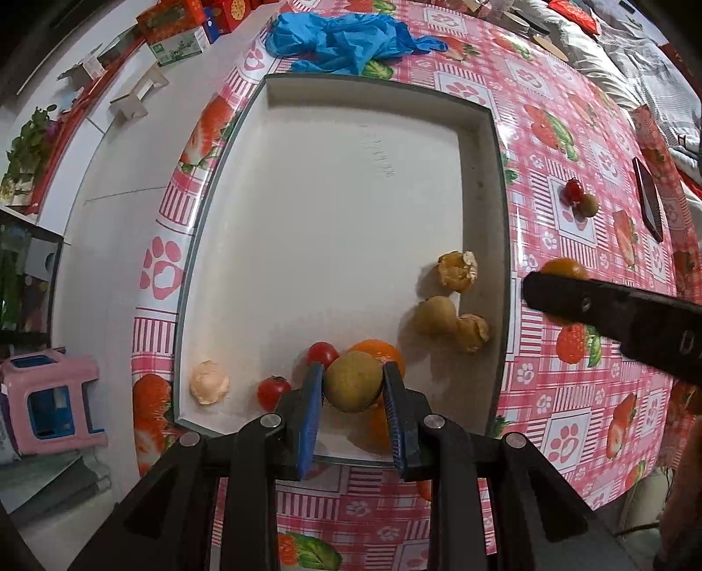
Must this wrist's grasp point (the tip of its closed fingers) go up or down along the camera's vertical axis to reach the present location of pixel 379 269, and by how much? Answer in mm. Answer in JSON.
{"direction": "up", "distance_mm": 57}

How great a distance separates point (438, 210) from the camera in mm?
197

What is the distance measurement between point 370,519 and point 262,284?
207 mm

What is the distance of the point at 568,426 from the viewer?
0.184 m

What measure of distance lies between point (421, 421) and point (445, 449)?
1.6 centimetres

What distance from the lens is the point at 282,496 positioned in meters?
0.168

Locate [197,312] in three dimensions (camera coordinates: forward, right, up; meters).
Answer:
(0.164, -0.107, -0.009)

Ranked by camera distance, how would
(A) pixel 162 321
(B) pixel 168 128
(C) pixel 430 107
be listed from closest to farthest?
1. (A) pixel 162 321
2. (C) pixel 430 107
3. (B) pixel 168 128

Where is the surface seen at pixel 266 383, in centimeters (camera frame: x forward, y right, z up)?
(16.1, -5.6, -5.3)

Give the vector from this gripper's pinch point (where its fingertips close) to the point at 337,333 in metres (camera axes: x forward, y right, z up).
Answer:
(0.052, -0.011, 0.012)

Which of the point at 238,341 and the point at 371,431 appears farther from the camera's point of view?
the point at 238,341

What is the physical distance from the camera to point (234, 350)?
17.8cm

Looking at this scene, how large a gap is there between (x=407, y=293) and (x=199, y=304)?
0.481ft

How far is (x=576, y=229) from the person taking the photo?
208 mm

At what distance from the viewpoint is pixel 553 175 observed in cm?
21.5

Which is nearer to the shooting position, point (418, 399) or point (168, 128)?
point (418, 399)

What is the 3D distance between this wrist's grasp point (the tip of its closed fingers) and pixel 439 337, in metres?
0.070

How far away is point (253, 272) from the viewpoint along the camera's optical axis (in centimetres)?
18.5

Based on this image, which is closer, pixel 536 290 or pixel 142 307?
pixel 536 290

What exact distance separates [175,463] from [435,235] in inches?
7.96

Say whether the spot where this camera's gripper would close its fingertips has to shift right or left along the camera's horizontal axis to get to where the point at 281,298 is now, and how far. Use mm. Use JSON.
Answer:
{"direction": "left", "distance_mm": 50}

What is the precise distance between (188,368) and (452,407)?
19.0cm

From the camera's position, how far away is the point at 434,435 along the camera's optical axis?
0.070 m

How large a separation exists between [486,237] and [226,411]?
238 mm

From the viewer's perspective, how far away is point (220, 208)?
0.175 meters

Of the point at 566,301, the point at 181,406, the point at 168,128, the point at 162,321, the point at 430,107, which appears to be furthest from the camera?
the point at 168,128

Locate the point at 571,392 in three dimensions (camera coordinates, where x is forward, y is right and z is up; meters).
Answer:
(0.188, 0.211, -0.090)
